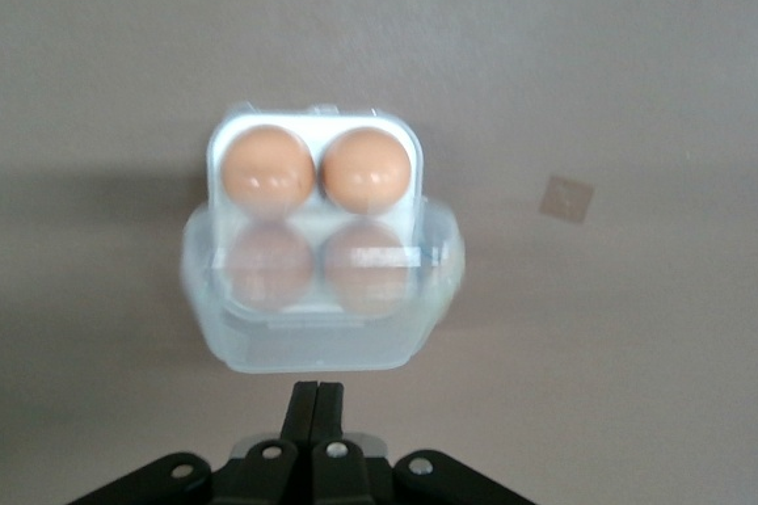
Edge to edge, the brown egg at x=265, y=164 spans 4.2 centimeters.
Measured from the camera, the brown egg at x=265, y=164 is 22.1 centimeters away.
